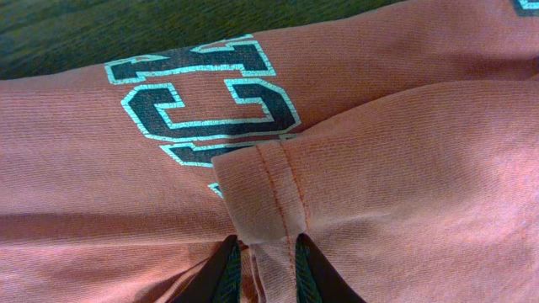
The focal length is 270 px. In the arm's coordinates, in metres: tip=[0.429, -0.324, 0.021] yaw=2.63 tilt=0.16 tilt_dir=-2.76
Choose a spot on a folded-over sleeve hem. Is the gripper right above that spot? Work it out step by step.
Folded-over sleeve hem: pixel (262, 189)
Where the gripper would land: (268, 248)
Error right in the image ≈ -0.003 m
Error up in the image ≈ 0.026 m
Image right, in the arm's axes = (cos(yaw), sin(yaw)) = (cos(2.63), sin(2.63)) = (-0.872, 0.490)
Image up, in the arm's axes = (-sin(yaw), cos(yaw)) = (-0.490, -0.872)
Move = error right * image right + error up * image up = -0.003 * (-0.872, 0.490) + 0.026 * (-0.490, -0.872) = (-0.010, -0.024) m
Target = tip + move = (0.429, -0.324) + (-0.010, -0.024) = (0.419, -0.348) m
Distance to move = sqrt((-0.010)^2 + (-0.024)^2) = 0.026 m
Lined up (within 0.02 m)? 0.026 >= 0.02, so no
